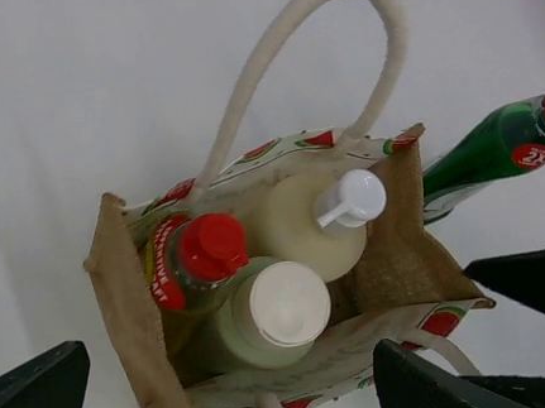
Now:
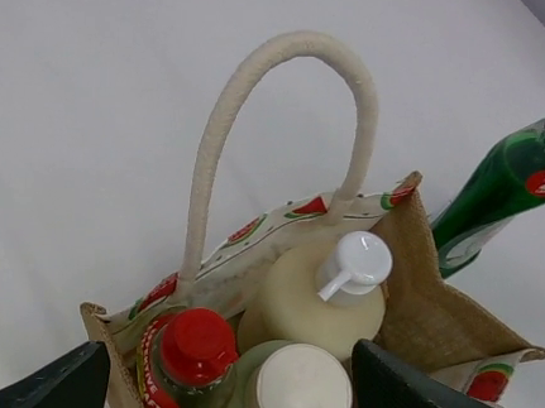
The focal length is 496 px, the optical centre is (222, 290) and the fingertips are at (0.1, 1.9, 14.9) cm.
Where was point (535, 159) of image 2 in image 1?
[525, 132]
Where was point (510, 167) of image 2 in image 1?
[501, 135]
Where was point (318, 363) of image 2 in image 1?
[306, 281]
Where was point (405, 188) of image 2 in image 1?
[407, 137]
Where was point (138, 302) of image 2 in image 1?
[155, 200]
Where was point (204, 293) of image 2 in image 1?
[204, 203]
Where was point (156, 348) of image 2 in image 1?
[172, 243]
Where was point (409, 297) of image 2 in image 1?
[389, 238]
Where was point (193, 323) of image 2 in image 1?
[215, 225]
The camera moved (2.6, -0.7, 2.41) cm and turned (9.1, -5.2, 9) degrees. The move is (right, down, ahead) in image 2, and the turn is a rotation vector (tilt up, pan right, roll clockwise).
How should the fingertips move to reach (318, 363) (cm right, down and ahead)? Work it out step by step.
Same point in image 1: (306, 281)
Lens distortion: small
Corrected for the turn = (306, 281) rotated by (-9.1, 5.2, -9) degrees = (358, 343)
Parallax in x = 358 - 318 = 40 px
Pixels from centre = 358 - 222 = 136 px
Depth = (focal length * move right - pixels from centre * move ahead) / parallax = (496 * 2.6 - 136 * 2.41) / 40 = (1289.6 - 327.76) / 40 = 961.84 / 40 = 24.0 cm
Right of the camera = (x - centre x) * depth / focal length = (318 - 222) * 24.0 / 496 = 4.6 cm
Down from the camera = (y - centre y) * depth / focal length = (363 - 290) * 24.0 / 496 = 3.5 cm
From the fingertips = (right, down, depth) - fingertips = (4.6, 3.5, 24.0) - (0.1, 1.9, 14.9) = (4.5, 1.6, 9.1) cm
Between the fingers? no
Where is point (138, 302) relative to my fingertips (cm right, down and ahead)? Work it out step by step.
Same point in image 1: (155, 200)
Lens distortion: small
Corrected for the turn = (155, 200) rotated by (-9.1, 5.2, -9) degrees = (194, 288)
Parallax in x = 194 - 138 = 56 px
Pixels from centre = 194 - 222 = -28 px
Depth = (focal length * move right - pixels from centre * move ahead) / parallax = (496 * 2.6 - (-28) * 2.41) / 56 = (1289.6 - (-67.48)) / 56 = 1357.08 / 56 = 24.2 cm
Right of the camera = (x - centre x) * depth / focal length = (138 - 222) * 24.2 / 496 = -4.1 cm
Down from the camera = (y - centre y) * depth / focal length = (302 - 290) * 24.2 / 496 = 0.6 cm
From the fingertips = (right, down, depth) - fingertips = (-4.1, 0.6, 24.2) - (0.1, 1.9, 14.9) = (-4.2, -1.3, 9.3) cm
Between the fingers? no
